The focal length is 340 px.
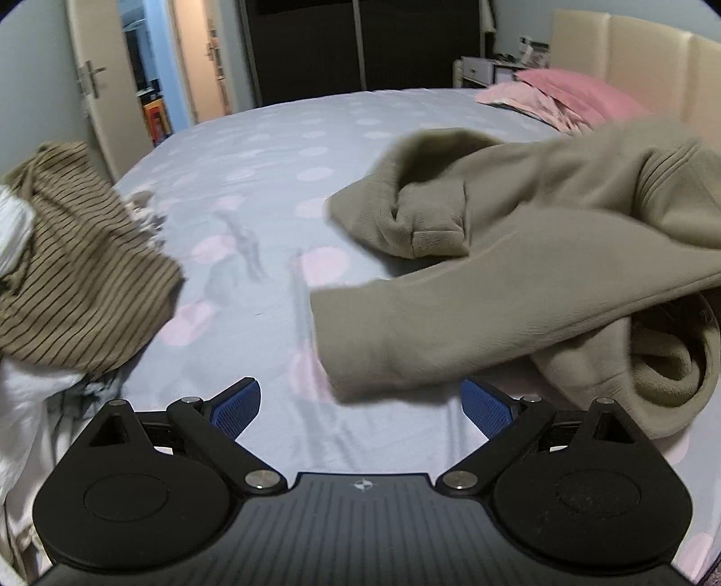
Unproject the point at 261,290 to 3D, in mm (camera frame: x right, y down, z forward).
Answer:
(-113, -15, 368)

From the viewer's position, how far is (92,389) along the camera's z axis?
0.827ft

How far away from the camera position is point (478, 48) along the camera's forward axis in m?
1.781

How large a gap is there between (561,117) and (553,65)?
80.2 centimetres

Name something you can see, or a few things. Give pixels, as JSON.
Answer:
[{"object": "beige fleece garment", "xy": [518, 270]}]

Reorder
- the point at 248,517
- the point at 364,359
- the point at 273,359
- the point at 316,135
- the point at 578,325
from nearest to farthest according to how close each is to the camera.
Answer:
1. the point at 248,517
2. the point at 578,325
3. the point at 364,359
4. the point at 273,359
5. the point at 316,135

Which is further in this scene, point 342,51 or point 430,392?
point 342,51

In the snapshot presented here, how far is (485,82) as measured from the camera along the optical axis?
143.5 centimetres

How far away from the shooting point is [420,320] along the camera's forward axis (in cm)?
23.8

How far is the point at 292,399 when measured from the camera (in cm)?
26.1

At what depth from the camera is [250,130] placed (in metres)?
0.945

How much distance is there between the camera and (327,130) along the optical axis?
0.828 m

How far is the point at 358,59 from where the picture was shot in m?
1.827

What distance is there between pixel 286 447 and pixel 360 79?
2350 millimetres

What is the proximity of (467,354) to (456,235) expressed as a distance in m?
0.121

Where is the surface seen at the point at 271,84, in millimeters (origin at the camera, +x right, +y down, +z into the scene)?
(-611, -1484, 1879)

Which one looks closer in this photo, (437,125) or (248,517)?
(248,517)

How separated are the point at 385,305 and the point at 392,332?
0.026 metres
